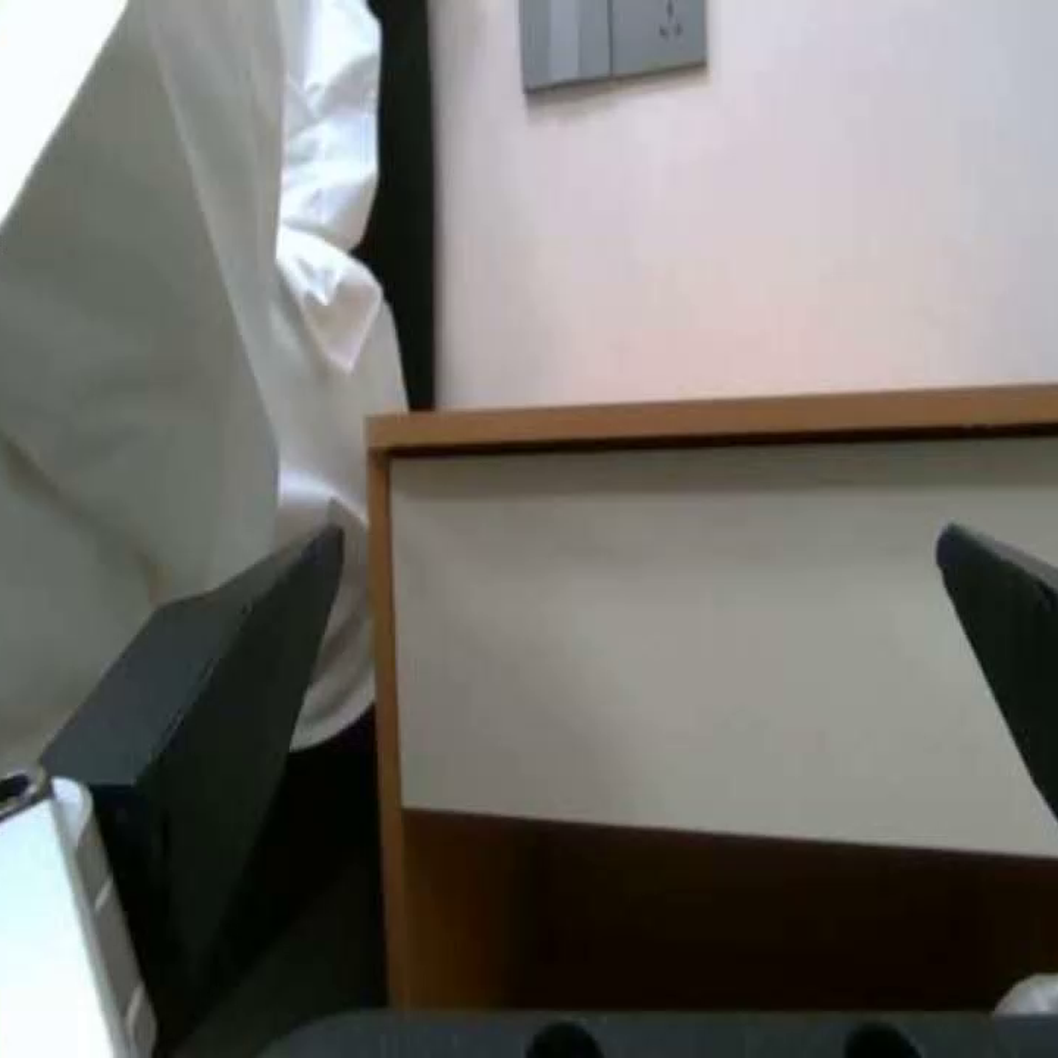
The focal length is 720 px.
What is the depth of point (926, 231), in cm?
63.8
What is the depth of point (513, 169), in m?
0.712
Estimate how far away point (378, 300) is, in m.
0.546
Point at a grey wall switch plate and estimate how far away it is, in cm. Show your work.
Location: (554, 60)
Edges: (522, 45), (609, 45)
Apparent span = 609 - 522 = 87 px
Real span ~ 8.4 cm
Depth = focal length * real span / apparent span = 720 * 8.4 / 87 = 69.5 cm
